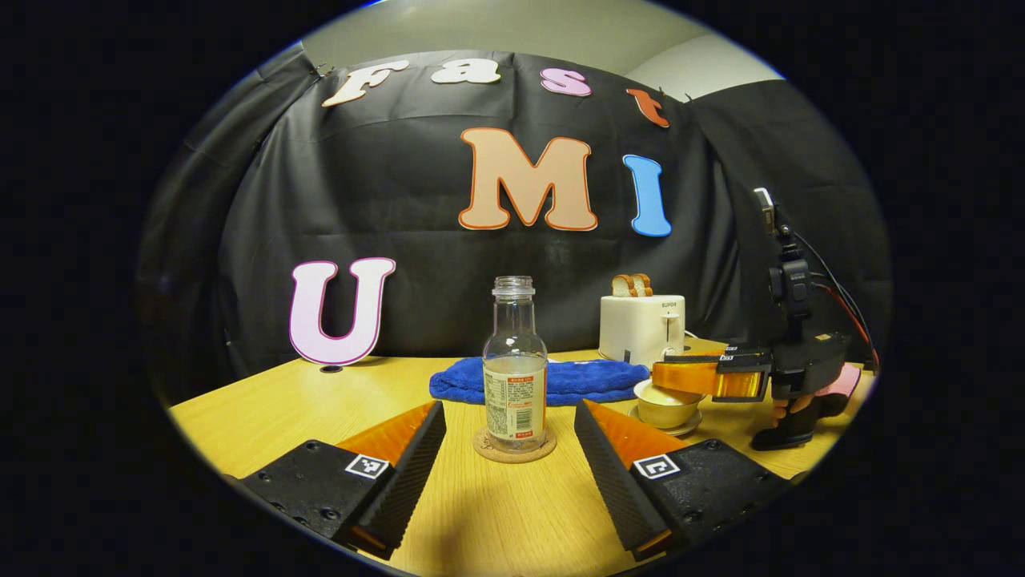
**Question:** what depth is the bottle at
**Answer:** Around 0.192 m

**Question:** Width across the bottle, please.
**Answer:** Around 0.051 m

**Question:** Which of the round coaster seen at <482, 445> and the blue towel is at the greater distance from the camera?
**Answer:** The blue towel

